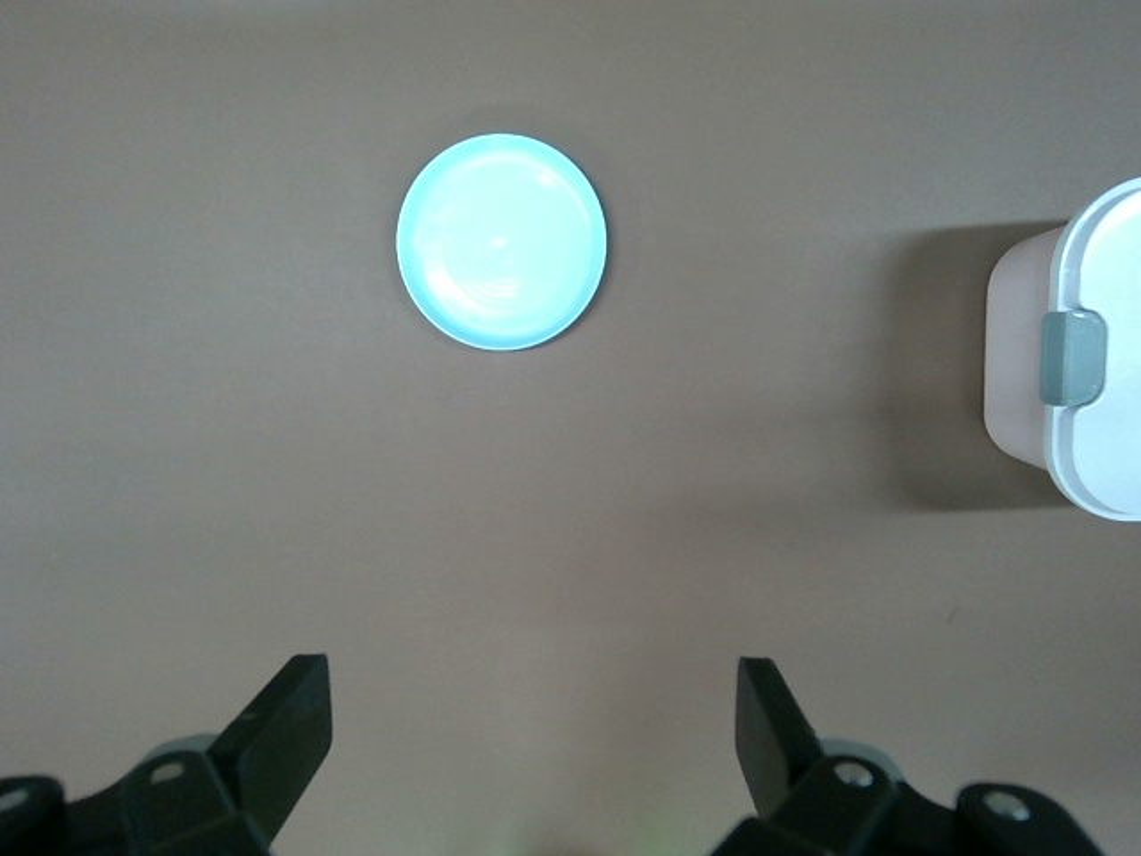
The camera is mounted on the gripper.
Prompt: will need to grip the blue plate, how wide is it
Response: The estimated width of the blue plate is 184 millimetres.

Prompt: how far away is the blue plate from the camera in this shot
Response: The estimated depth of the blue plate from the camera is 615 millimetres.

